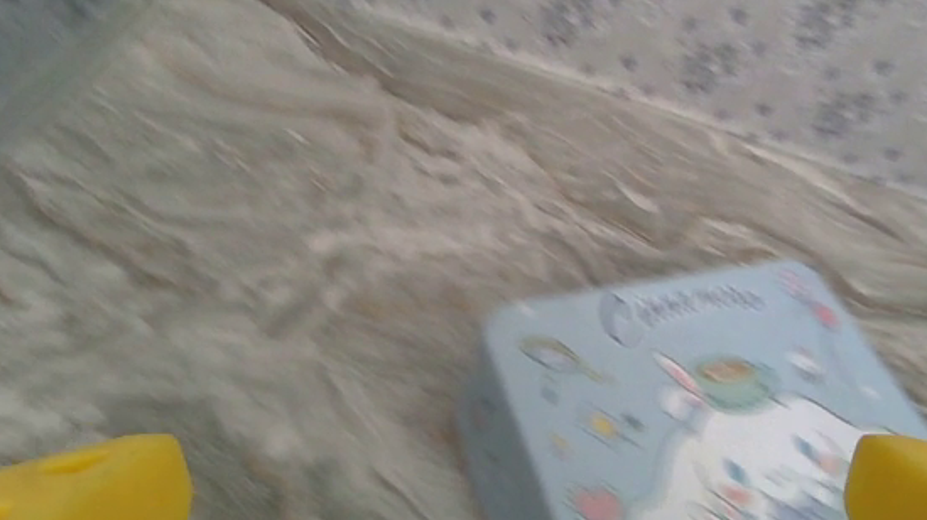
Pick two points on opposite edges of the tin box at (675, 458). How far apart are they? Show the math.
Actual span ~ 18.9 cm
Opposite edges: (471, 490), (922, 420)
Span in pixels = sqrt((922 - 471)**2 + (490 - 420)**2) = 456 px
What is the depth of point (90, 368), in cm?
27.0
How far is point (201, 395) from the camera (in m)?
0.275
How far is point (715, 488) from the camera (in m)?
0.226
